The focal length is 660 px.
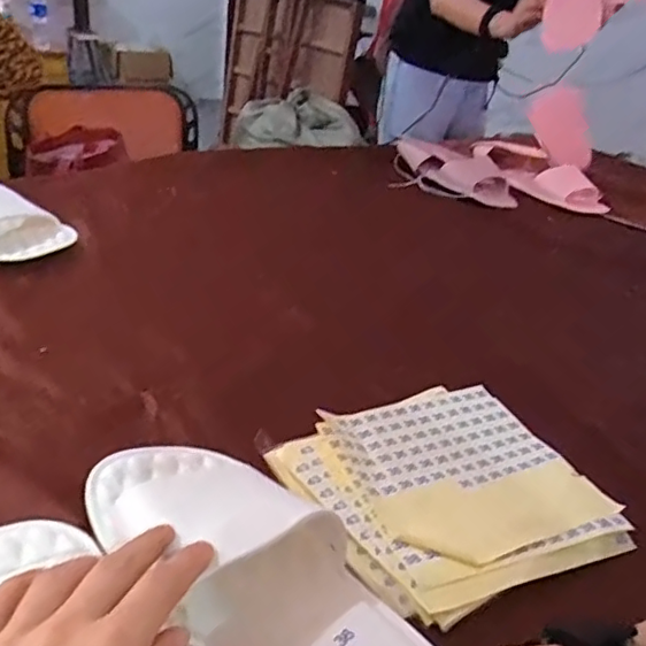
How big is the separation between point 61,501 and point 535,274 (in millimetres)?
1021

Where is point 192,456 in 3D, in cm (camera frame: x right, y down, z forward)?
(-8.9, 9.1, 44.9)

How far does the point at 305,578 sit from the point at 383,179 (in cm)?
93.2

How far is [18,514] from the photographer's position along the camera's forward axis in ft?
1.321

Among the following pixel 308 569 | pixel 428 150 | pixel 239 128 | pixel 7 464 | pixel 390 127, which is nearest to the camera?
pixel 308 569

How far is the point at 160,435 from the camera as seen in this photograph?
476mm

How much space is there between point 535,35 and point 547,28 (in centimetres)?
9.4

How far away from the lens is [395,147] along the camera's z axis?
1.230 metres

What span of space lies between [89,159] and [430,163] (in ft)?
2.404

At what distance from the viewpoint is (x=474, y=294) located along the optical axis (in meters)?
1.284

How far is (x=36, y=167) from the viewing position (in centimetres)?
140.1

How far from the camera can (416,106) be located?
159.8cm

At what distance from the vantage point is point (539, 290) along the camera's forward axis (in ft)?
4.115

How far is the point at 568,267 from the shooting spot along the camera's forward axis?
120.3 cm

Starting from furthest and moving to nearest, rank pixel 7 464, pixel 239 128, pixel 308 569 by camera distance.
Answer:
pixel 239 128
pixel 7 464
pixel 308 569

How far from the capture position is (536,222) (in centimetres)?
118.6

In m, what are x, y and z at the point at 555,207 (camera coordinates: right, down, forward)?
(0.414, -0.206, 1.177)

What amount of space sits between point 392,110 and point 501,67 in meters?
0.293

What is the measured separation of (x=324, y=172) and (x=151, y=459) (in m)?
0.862

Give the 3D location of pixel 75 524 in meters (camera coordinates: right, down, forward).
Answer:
(-0.146, 0.119, 0.390)

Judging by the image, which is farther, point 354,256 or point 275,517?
point 354,256

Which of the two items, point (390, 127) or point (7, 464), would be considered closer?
point (7, 464)

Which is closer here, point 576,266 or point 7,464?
point 7,464
